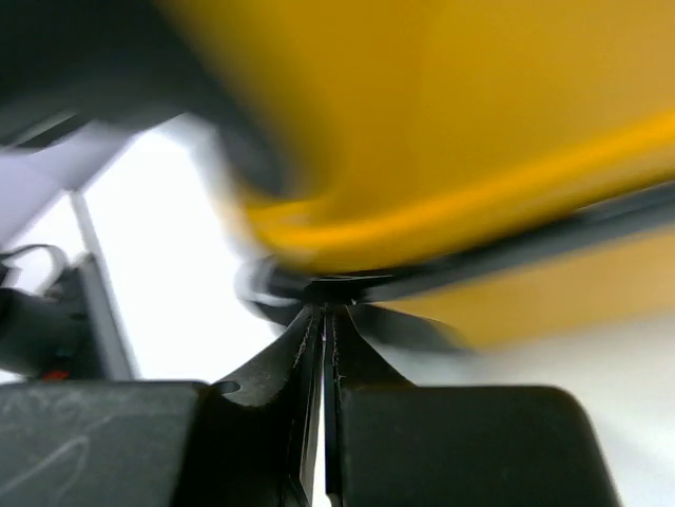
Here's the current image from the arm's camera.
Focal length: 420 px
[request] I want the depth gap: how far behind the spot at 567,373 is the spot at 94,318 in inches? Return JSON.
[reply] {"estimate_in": 7.3}
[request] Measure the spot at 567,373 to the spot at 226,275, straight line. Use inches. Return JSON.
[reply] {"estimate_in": 9.7}
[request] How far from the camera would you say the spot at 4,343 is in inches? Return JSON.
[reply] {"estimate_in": 12.3}
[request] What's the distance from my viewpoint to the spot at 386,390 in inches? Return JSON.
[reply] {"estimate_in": 1.3}
